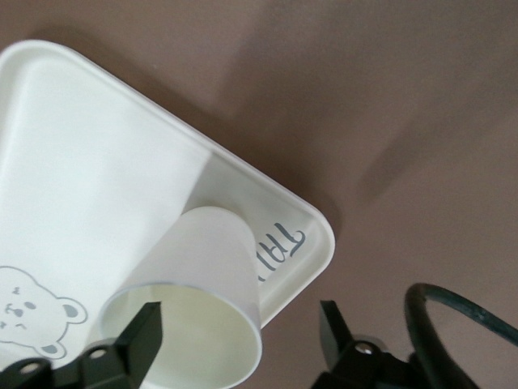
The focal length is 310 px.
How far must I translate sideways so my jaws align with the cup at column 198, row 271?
16 mm left
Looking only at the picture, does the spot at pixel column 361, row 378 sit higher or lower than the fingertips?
lower
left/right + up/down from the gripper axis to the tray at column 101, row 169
90 mm left; 72 mm up
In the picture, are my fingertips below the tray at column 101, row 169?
yes
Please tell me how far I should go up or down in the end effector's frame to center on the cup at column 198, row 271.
32 mm up
